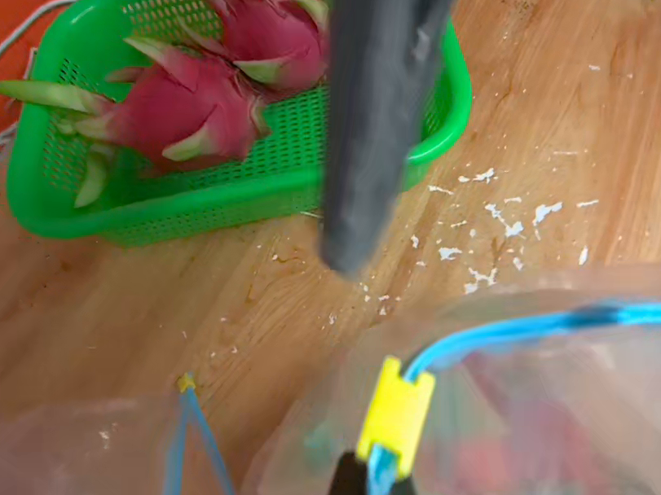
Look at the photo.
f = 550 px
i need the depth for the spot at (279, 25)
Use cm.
47.0 centimeters
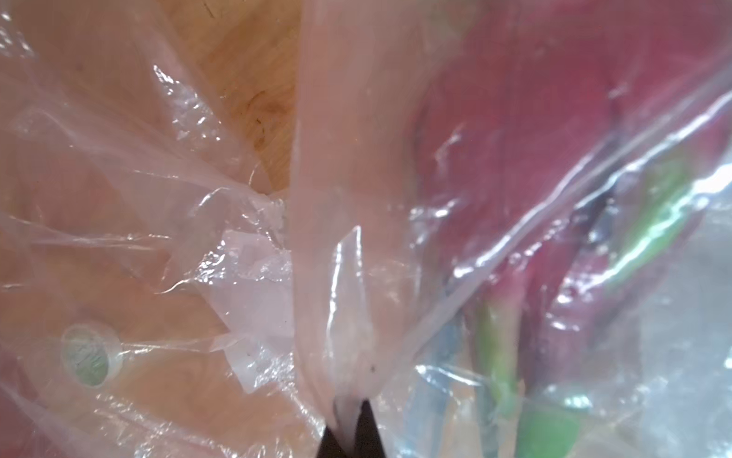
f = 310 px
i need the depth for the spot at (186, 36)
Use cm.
17.5 centimeters
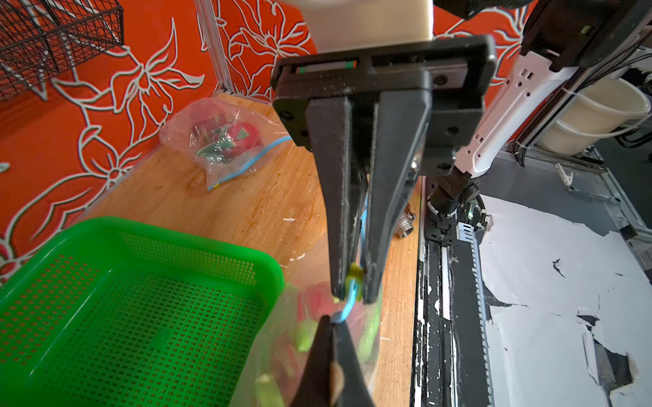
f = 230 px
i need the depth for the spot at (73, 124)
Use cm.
45.4 centimeters
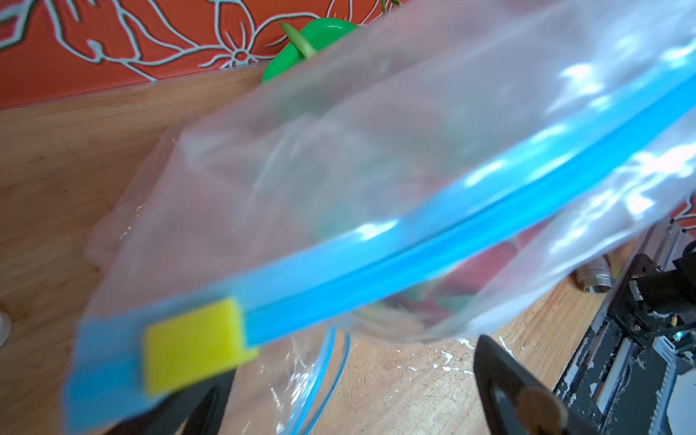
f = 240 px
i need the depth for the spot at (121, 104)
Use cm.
37.6 centimeters
